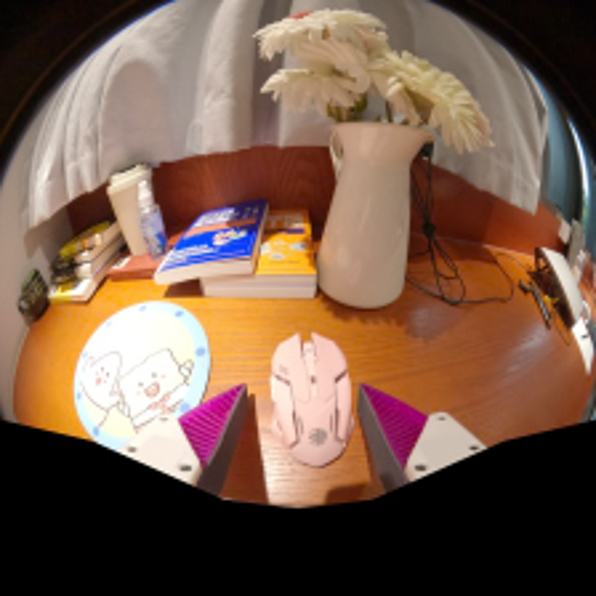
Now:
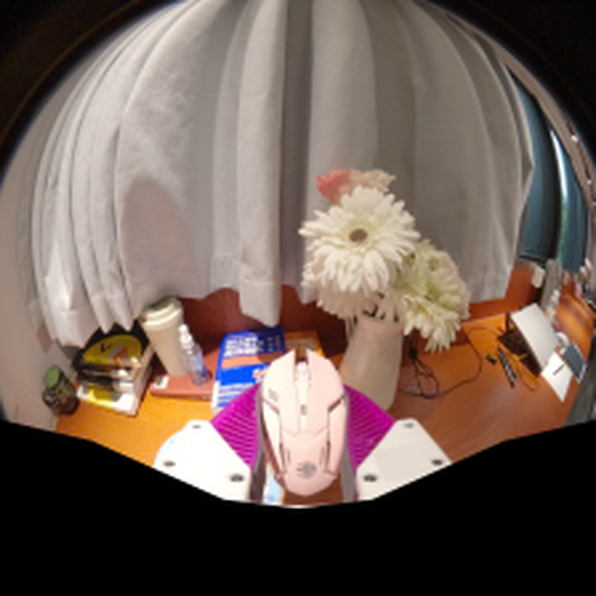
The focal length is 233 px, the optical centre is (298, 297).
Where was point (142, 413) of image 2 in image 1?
[97, 299]
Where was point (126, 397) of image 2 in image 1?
[84, 282]
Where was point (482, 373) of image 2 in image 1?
[515, 299]
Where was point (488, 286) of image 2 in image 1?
[516, 187]
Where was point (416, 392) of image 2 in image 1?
[435, 293]
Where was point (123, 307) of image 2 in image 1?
[90, 168]
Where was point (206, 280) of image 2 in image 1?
[180, 144]
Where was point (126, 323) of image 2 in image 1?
[90, 185]
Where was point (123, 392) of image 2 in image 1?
[84, 277]
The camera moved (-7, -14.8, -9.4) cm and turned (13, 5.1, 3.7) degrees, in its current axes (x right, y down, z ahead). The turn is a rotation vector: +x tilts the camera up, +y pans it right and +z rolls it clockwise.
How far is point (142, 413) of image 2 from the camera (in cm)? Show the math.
Same point in image 1: (97, 299)
Lens distortion: too large to triangulate
Estimated depth ≈ 34.8 cm
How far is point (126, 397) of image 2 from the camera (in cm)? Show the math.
Same point in image 1: (84, 282)
Lens distortion: too large to triangulate
Estimated depth ≈ 34.5 cm
